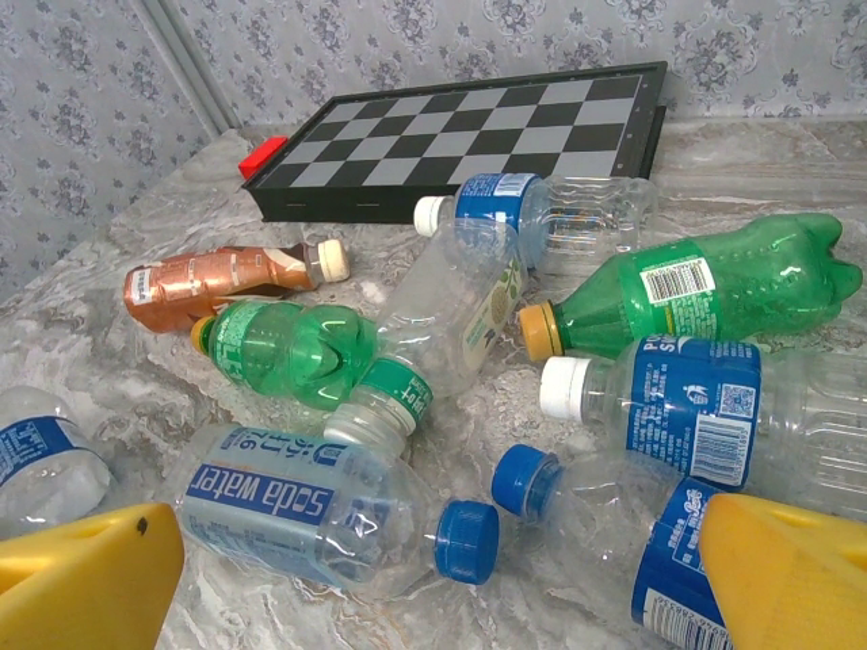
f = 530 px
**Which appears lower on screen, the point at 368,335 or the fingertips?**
the fingertips

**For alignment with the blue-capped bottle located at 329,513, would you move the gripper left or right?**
left

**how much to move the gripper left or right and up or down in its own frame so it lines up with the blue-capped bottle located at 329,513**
left 4.4 cm, then down 9.2 cm

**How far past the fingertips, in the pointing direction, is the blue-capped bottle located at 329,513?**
9.5 cm

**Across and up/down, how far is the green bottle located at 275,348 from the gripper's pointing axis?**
left 9.1 cm, then down 6.8 cm

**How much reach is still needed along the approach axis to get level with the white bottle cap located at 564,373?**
14.4 cm

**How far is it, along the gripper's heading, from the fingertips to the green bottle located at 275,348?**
19.8 cm

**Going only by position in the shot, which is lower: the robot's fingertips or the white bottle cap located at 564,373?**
the robot's fingertips

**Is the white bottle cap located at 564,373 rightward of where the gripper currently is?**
yes

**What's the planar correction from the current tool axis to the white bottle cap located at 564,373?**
right 5.9 cm, then down 5.3 cm

